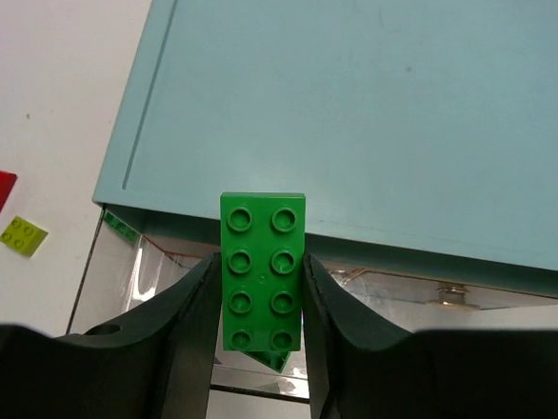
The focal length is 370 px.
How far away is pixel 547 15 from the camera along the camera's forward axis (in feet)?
0.813

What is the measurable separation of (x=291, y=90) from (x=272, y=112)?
1.9 cm

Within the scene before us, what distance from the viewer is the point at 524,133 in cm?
22.0

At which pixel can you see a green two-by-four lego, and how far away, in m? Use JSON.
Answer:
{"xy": [262, 282], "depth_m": 0.143}

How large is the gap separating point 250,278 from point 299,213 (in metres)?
0.031

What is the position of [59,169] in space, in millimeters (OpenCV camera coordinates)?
(-264, -47, 447)

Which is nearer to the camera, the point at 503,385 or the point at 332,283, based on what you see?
the point at 503,385

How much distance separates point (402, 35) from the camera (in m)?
0.237

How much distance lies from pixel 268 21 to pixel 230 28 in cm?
2.4

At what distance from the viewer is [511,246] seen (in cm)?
19.9

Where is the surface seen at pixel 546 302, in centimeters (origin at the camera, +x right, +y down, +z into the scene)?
(21.1, 7.3, 28.9)

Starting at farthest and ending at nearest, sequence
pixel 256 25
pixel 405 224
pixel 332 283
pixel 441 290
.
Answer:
pixel 441 290 > pixel 256 25 > pixel 405 224 > pixel 332 283

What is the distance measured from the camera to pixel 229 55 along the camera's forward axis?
0.228 m

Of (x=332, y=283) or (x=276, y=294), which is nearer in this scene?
(x=332, y=283)

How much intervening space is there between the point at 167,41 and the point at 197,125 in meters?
0.062

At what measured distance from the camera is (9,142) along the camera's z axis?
45.5 centimetres

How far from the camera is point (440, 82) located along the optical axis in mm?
228

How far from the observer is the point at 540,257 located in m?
0.196
